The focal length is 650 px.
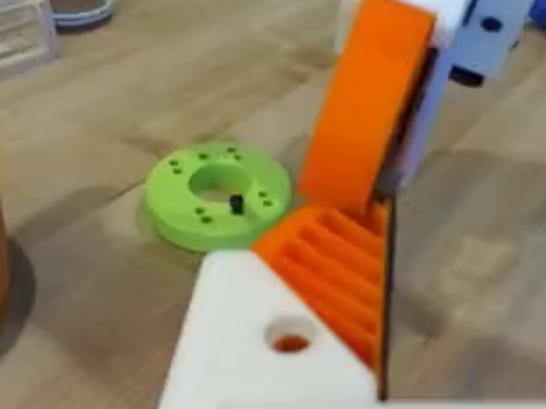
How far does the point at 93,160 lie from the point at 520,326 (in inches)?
11.50

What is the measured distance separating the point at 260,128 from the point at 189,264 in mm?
143

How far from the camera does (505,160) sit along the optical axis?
47.3cm

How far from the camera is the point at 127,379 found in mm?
327

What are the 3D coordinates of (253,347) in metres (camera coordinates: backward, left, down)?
(-0.108, 0.003, 0.023)

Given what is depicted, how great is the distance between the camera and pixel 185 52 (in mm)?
570

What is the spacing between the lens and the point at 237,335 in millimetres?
111

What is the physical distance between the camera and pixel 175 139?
1.553 ft

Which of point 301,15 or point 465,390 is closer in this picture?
point 465,390

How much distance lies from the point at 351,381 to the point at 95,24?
555mm

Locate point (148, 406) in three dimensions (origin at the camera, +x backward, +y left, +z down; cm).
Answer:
(-31.7, 5.6, 9.3)

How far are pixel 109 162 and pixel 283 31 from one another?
0.240 metres

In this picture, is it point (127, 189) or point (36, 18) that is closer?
point (127, 189)

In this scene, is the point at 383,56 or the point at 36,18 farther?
the point at 36,18

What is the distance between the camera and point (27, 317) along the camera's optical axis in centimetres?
35.4

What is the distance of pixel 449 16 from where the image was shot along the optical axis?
6.13 inches

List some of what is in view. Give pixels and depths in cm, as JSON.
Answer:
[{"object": "green holed disc", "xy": [217, 191], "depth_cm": 42.8}]

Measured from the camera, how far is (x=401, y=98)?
0.455 ft
